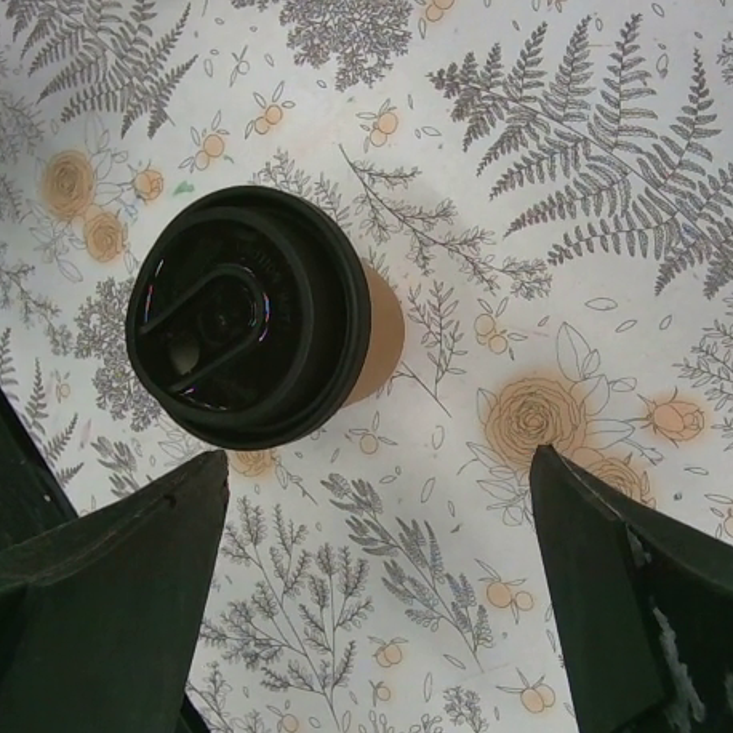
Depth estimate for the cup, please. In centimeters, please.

19.5

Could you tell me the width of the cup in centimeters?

8.0

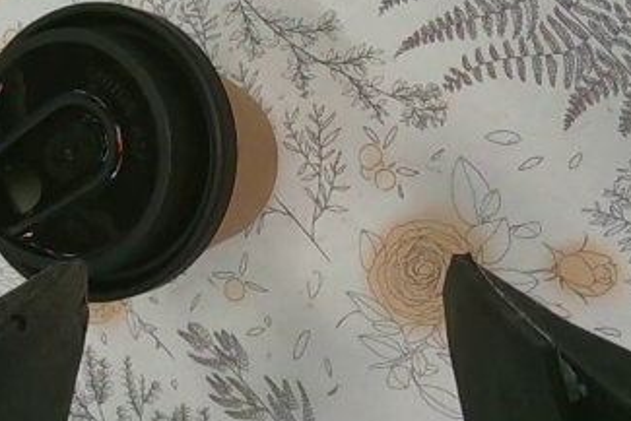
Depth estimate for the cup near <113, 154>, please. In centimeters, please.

20.9

